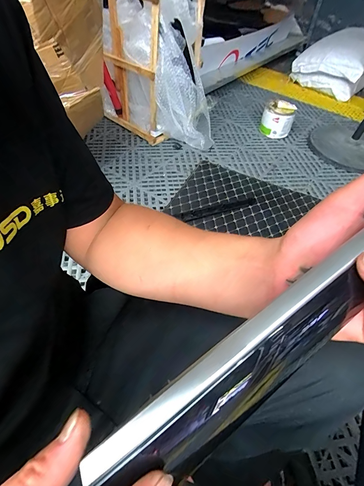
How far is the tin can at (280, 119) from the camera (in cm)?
154.3
